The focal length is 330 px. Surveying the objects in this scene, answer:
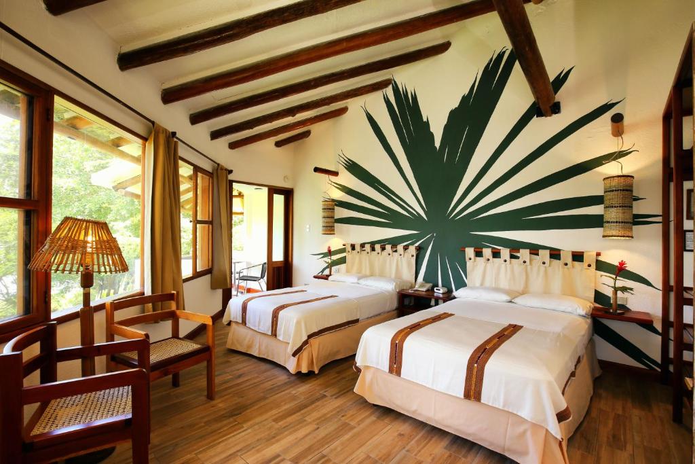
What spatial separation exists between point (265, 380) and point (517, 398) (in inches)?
80.6

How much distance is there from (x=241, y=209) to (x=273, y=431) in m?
6.06

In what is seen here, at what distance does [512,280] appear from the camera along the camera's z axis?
3662 mm

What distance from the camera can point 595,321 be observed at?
320 cm

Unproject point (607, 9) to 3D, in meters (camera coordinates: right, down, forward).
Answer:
(2.52, -2.15, 3.18)

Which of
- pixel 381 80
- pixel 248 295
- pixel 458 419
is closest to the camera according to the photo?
pixel 458 419

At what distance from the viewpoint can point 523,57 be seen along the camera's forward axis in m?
2.48

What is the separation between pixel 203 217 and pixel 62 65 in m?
2.71

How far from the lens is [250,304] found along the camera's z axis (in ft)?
11.1

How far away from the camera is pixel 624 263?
298 centimetres

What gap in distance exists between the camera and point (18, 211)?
5.94 ft

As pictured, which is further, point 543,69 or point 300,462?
point 543,69

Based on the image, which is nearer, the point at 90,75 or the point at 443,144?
the point at 90,75

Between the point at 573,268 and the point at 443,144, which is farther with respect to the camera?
the point at 443,144

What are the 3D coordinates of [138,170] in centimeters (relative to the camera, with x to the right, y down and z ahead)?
(-197, -57, 309)

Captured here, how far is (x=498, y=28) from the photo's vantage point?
12.5 feet

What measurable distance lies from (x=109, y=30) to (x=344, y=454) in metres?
3.33

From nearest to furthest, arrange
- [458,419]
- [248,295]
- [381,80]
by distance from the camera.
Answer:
[458,419], [248,295], [381,80]

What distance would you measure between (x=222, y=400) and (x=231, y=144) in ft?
12.0

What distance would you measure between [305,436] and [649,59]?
428 centimetres

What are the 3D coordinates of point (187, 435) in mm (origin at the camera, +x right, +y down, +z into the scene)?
(-1023, 1299, 2102)

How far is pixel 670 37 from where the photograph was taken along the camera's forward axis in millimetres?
2904

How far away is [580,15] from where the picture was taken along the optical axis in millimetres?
3324
